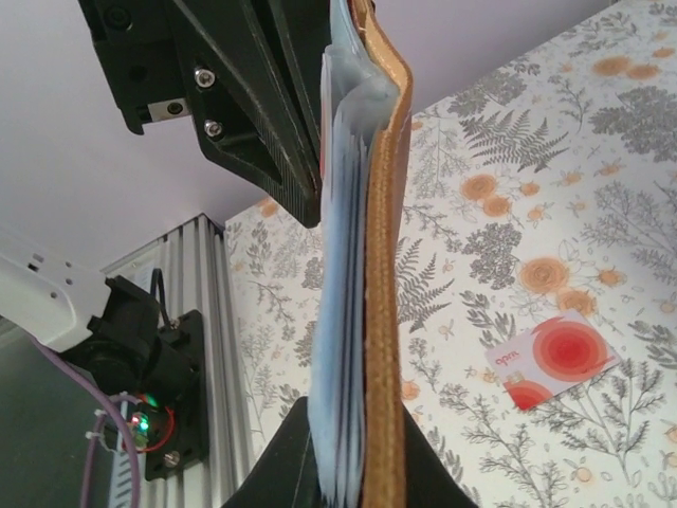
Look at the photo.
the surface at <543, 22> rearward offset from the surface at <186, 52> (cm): 52.1
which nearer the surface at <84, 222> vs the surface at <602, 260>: surface at <602, 260>
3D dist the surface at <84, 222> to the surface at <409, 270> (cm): 51.9
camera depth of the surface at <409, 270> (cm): 48.7
